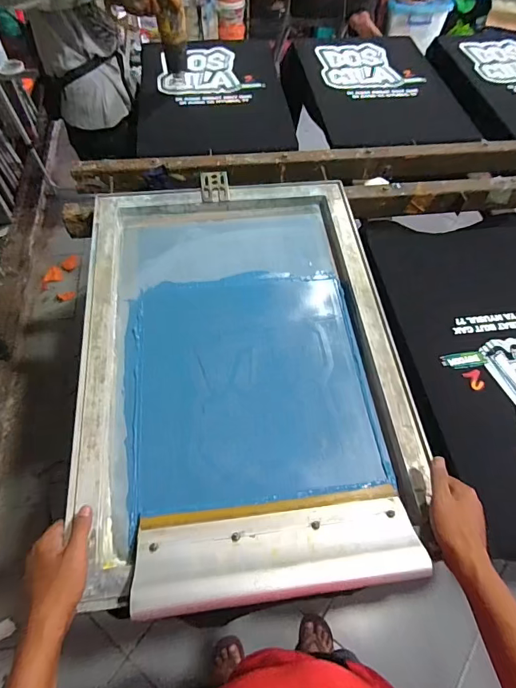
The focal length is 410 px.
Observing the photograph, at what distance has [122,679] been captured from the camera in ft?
3.824

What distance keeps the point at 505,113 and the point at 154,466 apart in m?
1.425

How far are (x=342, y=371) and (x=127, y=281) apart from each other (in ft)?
1.302

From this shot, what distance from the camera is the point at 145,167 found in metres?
0.911

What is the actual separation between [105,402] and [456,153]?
38.14 inches

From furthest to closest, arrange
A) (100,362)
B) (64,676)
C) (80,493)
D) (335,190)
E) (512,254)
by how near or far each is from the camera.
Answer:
1. (64,676)
2. (512,254)
3. (335,190)
4. (100,362)
5. (80,493)

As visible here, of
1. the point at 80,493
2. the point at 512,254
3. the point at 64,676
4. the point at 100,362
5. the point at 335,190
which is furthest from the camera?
the point at 64,676

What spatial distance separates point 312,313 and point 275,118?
72.8 centimetres

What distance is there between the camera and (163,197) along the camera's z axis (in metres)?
0.795

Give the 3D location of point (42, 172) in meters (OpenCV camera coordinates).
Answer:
(-1.146, -0.912, 2.208)

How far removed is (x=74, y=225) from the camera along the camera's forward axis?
0.832 meters

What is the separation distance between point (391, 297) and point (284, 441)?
0.367 m

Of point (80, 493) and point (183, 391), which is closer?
point (80, 493)

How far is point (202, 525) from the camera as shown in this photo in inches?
20.33

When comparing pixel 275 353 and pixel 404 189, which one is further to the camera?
pixel 404 189

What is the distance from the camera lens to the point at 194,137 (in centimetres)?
109.2

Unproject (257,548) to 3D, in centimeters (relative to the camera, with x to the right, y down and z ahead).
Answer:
(0.0, 24.0, 48.7)

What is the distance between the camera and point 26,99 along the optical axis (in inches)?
87.63

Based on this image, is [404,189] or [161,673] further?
[161,673]

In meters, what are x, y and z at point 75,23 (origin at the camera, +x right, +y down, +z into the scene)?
(-0.447, -0.783, 1.016)

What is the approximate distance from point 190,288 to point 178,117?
2.106 ft

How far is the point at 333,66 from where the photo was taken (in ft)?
4.172

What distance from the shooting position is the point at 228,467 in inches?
22.75
